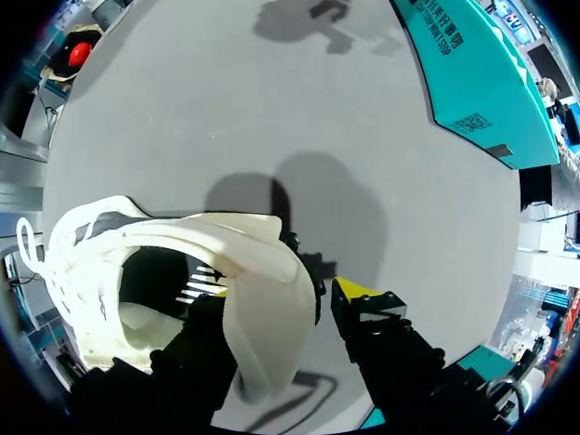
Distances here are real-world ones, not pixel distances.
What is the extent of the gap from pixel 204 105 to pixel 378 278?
0.775 feet

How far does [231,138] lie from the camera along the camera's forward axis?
0.156 m

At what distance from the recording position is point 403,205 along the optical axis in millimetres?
172

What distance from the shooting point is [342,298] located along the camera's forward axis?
0.086 meters

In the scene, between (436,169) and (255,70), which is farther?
(436,169)

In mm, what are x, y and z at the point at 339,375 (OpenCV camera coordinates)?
(57, 189, 174)

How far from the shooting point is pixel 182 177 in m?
0.153

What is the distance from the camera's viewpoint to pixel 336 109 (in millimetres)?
163

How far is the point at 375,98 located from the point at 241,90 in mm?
138

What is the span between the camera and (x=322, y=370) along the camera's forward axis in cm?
17.2

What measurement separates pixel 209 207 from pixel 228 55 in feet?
0.539

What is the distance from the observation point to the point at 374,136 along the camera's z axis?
167 millimetres

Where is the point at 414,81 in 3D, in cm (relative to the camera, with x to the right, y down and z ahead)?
(15.9, -17.3, 17.0)

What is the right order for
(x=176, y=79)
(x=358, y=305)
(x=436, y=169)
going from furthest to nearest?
(x=436, y=169) → (x=176, y=79) → (x=358, y=305)

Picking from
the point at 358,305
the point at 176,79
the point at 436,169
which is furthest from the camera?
the point at 436,169

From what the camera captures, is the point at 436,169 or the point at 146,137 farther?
the point at 436,169

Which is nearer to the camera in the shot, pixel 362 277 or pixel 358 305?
pixel 358 305

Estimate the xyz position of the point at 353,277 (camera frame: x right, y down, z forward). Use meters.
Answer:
(0.058, 0.056, 0.170)

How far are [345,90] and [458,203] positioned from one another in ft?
0.634

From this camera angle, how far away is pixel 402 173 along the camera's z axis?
0.171m

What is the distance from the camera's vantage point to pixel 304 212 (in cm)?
16.4

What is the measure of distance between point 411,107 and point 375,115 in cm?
6.0

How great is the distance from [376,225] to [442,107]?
170mm
